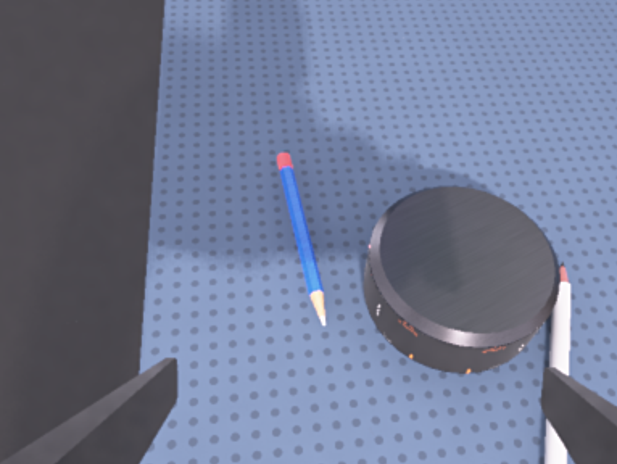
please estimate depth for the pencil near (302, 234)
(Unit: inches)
Approximately 11.0 inches
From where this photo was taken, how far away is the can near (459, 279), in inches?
Approximately 9.1 inches
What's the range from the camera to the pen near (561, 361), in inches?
Approximately 9.4 inches
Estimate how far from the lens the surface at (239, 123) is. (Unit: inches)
Approximately 13.2 inches
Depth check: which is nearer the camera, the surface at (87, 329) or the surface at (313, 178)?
The surface at (313, 178)
